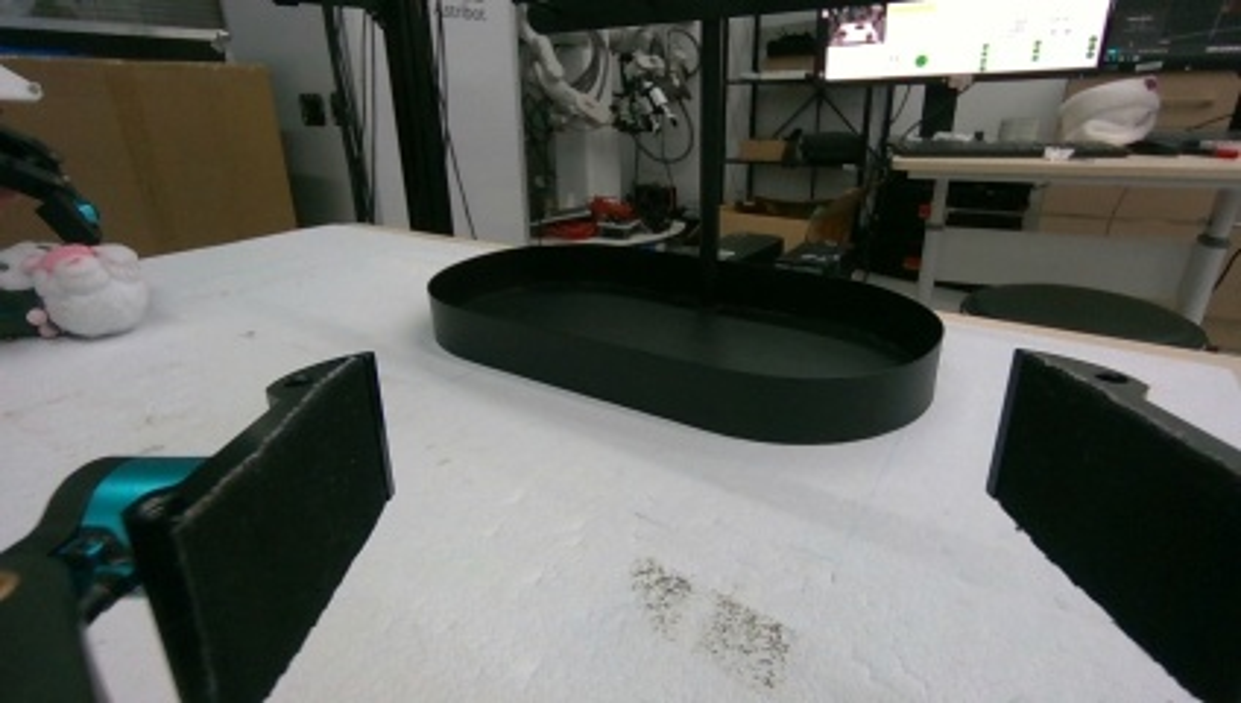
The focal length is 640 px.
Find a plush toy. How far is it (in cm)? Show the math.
Pixel: (89, 285)
Opposite edges: (74, 244), (74, 335)
Size in pixels = 335 - 244 = 91 px
Real size ≈ 5.6 cm
Distance = focal length × real size / size in pixels = 640 × 5.6 / 91 = 39.4 cm
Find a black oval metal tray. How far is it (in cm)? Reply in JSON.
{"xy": [791, 358], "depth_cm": 33.7}
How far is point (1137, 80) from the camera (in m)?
1.366
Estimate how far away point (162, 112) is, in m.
1.707
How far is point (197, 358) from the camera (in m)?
0.363
